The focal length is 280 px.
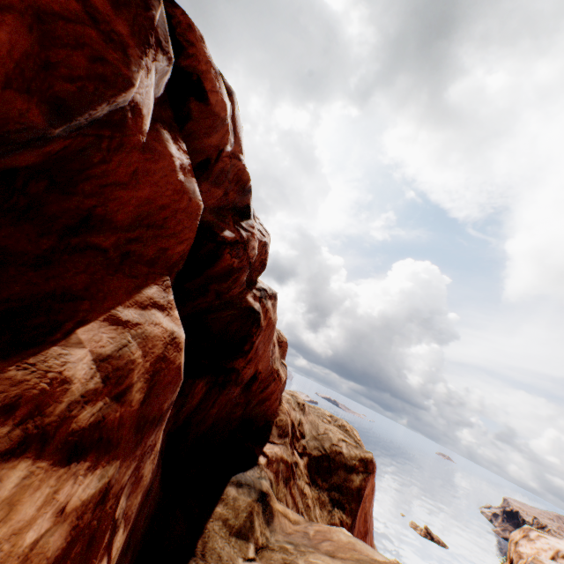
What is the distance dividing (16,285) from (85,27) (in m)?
2.72

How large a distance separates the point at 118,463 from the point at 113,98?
442cm

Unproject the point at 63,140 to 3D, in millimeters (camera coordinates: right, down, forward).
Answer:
(-2313, -1494, 2979)

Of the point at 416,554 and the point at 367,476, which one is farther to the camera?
the point at 416,554

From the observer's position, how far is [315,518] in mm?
12289

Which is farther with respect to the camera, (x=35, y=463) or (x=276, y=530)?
(x=276, y=530)

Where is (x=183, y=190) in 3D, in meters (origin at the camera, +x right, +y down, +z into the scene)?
(-1.84, -1.71, 5.29)

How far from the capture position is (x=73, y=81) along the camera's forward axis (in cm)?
250

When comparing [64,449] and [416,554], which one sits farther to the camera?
[416,554]

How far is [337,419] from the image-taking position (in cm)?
2161

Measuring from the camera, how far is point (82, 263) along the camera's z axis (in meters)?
4.09

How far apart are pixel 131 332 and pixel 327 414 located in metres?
20.7

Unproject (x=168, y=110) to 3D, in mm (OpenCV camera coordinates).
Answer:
(-2042, -3091, 5086)

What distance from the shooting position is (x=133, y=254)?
4941 millimetres

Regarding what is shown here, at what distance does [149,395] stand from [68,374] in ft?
5.23

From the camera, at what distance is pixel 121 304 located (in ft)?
14.3

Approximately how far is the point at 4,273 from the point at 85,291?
0.87 meters

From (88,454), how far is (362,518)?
16.6 m

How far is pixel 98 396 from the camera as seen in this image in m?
3.47

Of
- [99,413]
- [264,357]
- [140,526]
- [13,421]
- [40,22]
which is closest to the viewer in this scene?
[40,22]

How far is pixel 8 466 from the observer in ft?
8.04

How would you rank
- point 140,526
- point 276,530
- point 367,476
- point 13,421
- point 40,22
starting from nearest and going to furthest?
point 40,22 → point 13,421 → point 140,526 → point 276,530 → point 367,476

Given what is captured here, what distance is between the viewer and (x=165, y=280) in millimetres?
5645
